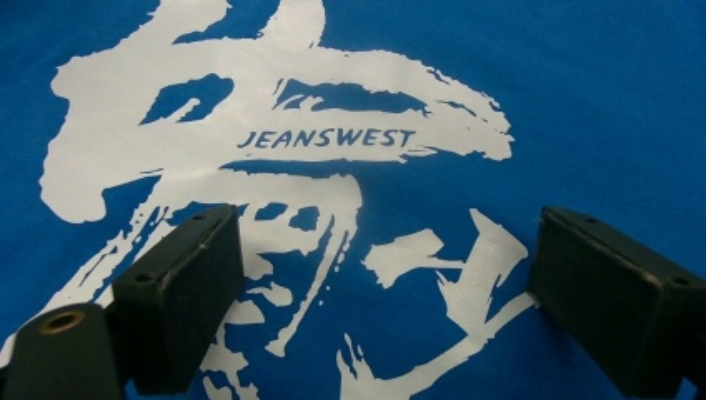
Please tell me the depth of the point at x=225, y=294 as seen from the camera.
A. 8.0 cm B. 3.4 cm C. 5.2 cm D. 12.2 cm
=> A
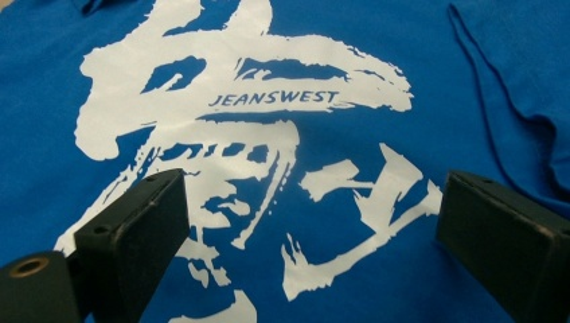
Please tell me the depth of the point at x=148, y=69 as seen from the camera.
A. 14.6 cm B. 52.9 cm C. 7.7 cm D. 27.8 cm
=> A
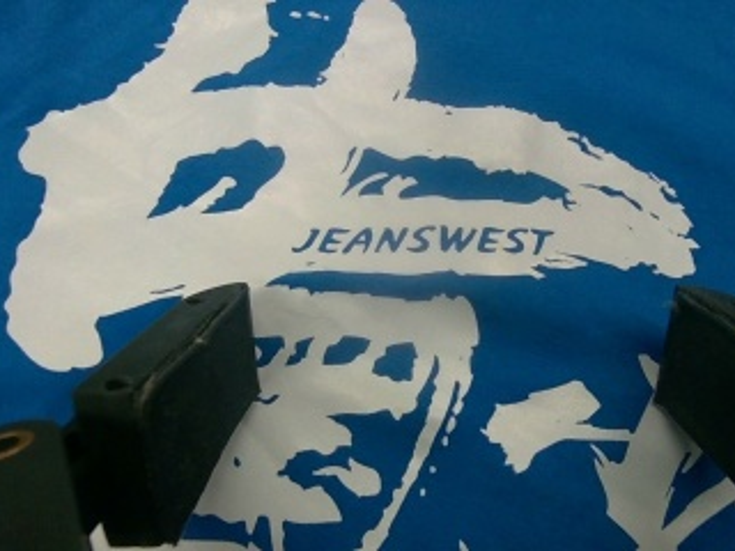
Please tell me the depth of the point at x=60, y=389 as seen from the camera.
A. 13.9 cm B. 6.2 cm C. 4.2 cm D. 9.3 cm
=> D
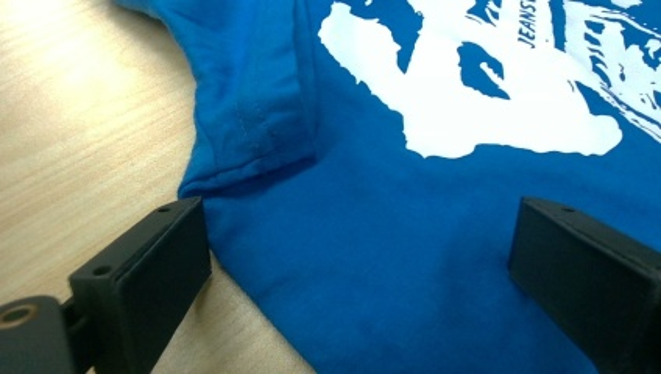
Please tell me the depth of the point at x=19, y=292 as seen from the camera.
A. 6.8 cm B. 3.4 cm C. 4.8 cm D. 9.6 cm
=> D
